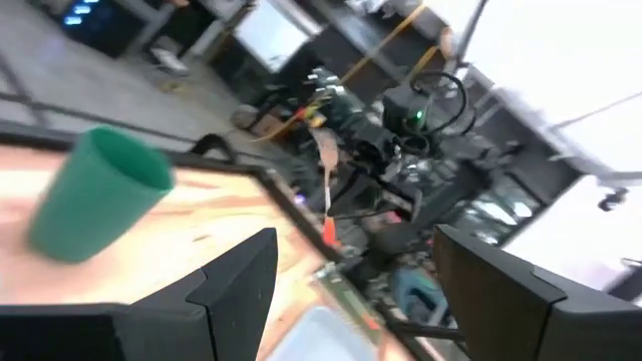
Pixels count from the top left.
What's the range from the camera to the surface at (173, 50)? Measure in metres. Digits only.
4.03
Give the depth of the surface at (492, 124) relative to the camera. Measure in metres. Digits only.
4.14
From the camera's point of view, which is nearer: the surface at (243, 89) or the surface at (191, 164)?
surface at (191, 164)
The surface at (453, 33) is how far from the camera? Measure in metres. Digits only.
3.88
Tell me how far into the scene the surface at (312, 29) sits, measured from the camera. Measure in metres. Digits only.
4.44
